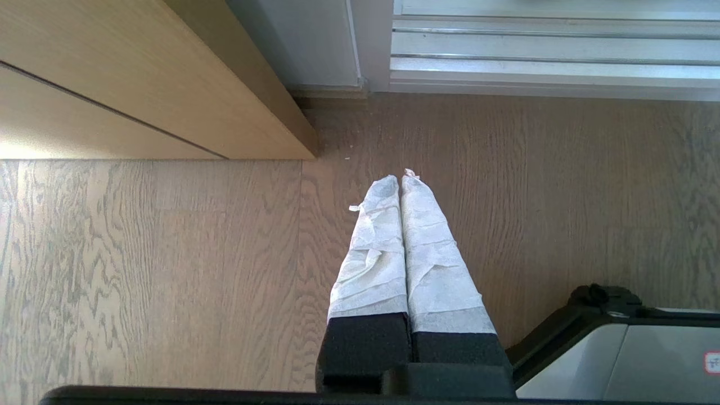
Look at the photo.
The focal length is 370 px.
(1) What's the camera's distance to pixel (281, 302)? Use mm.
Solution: 630
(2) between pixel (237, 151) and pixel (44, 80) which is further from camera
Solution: pixel (237, 151)
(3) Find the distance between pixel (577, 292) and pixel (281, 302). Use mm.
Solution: 488
